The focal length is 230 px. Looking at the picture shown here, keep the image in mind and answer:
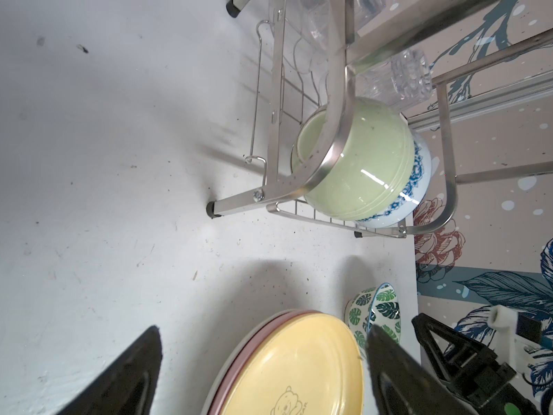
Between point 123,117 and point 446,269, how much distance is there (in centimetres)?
83.4

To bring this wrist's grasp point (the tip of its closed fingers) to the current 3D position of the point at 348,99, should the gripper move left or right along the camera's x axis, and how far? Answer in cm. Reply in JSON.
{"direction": "right", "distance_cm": 4.7}

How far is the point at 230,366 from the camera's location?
194 millimetres

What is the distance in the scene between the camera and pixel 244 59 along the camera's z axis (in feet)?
0.929

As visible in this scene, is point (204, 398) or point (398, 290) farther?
point (398, 290)

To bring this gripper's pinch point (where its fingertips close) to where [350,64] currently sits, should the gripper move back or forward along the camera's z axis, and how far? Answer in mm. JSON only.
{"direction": "forward", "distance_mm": 39}

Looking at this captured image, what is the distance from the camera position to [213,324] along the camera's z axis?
228 mm

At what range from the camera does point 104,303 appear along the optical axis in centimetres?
16.5

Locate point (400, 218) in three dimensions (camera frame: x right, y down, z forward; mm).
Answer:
(131, 10, 258)

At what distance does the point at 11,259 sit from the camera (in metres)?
0.133

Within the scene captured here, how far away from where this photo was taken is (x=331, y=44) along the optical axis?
0.141 m

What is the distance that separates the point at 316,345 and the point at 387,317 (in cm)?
22.1

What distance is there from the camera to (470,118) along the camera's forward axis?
0.711m

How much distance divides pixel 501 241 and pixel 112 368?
0.833 m

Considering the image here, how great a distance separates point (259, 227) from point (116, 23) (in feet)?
0.730

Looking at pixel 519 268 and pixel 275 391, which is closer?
pixel 275 391

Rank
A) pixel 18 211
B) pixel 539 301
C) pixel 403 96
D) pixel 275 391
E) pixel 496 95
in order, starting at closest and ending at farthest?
pixel 18 211, pixel 275 391, pixel 403 96, pixel 539 301, pixel 496 95

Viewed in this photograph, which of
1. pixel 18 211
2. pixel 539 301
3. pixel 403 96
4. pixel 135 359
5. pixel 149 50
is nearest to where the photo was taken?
pixel 135 359

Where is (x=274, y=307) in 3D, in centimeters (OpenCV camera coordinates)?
(-0.3, 11.4, 28.9)

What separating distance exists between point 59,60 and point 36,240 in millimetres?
119

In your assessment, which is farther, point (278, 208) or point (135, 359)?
point (278, 208)

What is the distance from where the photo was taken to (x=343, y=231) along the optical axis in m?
0.420

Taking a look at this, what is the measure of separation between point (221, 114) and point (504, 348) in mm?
472

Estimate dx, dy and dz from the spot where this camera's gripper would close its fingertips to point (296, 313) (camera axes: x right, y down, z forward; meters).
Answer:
(0.025, 0.050, 0.141)

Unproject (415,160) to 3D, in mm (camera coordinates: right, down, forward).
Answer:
(136, -43, 237)

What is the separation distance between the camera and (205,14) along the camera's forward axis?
0.247 metres

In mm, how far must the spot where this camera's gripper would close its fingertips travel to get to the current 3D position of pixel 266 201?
91
